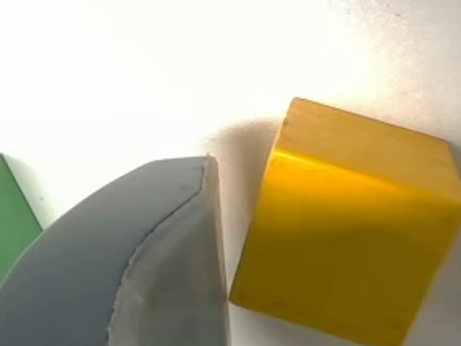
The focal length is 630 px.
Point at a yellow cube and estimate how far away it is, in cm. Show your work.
Location: (361, 206)
Endpoints: (257, 198), (444, 254)
Apparent size = sqrt((444 - 257)^2 + (254 - 198)^2) = 195 px
Actual size: about 3.7 cm
Depth = focal length * actual size / apparent size = 630 * 3.7 / 195 = 12.0 cm
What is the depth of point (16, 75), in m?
0.17
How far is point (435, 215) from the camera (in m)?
0.12
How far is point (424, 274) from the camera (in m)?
0.12
